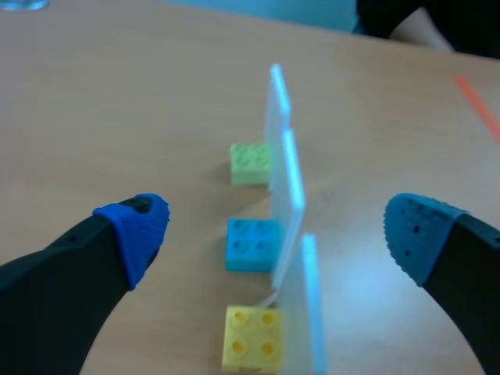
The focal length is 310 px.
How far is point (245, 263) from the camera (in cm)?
21.6
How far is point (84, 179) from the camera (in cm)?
26.7
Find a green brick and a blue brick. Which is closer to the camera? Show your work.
Green brick: pixel (251, 163), depth ~ 27.1 cm
Blue brick: pixel (251, 244), depth ~ 21.7 cm
Depths: 21.7 < 27.1
Closer to the camera: blue brick
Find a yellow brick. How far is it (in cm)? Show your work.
Pixel: (251, 338)
Opposite edges: (224, 338), (281, 341)
Apparent span = sqrt((281 - 224)**2 + (341 - 338)**2) = 57 px
Actual span ~ 3.3 cm
Distance from the camera = focal length * actual span / apparent span = 310 * 3.3 / 57 = 17.9 cm
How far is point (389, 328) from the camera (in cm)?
21.3
